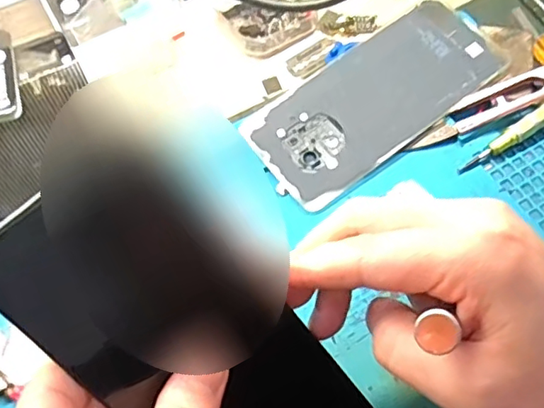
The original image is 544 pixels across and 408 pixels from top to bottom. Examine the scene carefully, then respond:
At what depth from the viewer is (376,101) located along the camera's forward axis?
1.128ft

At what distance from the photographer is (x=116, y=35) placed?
0.400 meters

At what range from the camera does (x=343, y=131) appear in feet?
1.115

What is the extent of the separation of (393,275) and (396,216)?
27 mm

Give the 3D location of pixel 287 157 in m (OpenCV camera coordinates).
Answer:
(0.010, -0.027, 0.337)

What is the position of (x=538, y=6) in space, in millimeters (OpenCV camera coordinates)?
(179, -132, 381)

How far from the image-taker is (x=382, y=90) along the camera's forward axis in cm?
34.8

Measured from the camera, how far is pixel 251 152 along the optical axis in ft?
1.107

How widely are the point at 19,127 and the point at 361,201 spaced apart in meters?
0.186

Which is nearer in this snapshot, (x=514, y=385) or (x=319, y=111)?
(x=514, y=385)

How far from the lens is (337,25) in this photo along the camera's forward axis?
1.325 ft

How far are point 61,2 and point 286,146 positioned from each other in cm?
21.9

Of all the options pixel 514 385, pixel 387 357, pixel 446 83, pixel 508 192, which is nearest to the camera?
pixel 514 385

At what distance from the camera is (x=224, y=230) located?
12.17 inches

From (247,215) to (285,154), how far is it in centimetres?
4.6

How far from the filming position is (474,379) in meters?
0.177

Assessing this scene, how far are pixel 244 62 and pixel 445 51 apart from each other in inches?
5.23

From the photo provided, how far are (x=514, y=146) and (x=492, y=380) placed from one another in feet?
0.634

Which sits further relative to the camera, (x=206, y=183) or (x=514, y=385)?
(x=206, y=183)

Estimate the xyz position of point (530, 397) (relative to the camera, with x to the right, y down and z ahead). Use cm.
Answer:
(8.4, 6.2, 17.5)

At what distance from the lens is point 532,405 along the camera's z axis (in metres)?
0.176

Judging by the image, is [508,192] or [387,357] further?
[508,192]

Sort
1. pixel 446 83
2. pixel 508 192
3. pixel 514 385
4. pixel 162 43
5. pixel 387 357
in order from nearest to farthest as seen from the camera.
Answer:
pixel 514 385 → pixel 387 357 → pixel 508 192 → pixel 446 83 → pixel 162 43
